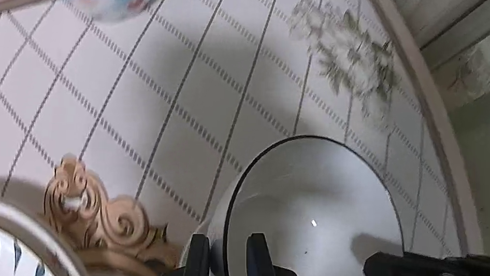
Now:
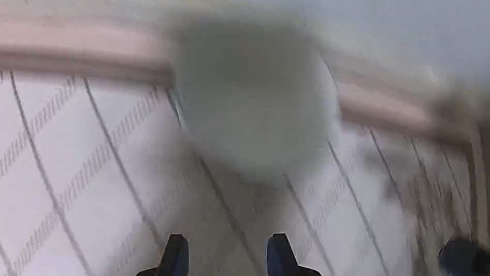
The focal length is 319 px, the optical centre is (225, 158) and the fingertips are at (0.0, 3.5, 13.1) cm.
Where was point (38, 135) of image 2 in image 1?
out of view
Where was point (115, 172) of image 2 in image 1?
[32, 52]
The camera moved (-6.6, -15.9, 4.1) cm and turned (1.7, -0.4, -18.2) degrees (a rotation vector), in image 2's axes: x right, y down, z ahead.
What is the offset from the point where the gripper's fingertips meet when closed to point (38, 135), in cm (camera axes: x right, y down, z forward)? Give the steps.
In image 1: out of view, so can't triangulate
Estimated depth ≈ 20.9 cm
Right of the camera ≈ -14.0 cm
Down from the camera ≈ -1.8 cm
From the fingertips = (right, down, depth) − fingertips = (-14.0, -1.8, 20.9) − (0.0, 3.5, 13.1) = (-14.0, -5.3, 7.8) cm
Between the fingers? no
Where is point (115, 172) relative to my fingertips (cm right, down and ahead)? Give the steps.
In image 1: (32, 52)
Lens distortion: too large to triangulate
Estimated depth ≈ 22.2 cm
Right of the camera ≈ -8.0 cm
Down from the camera ≈ 1.0 cm
From the fingertips = (right, down, depth) − fingertips = (-8.0, 1.0, 22.2) − (0.0, 3.5, 13.1) = (-8.0, -2.5, 9.1) cm
Between the fingers? no
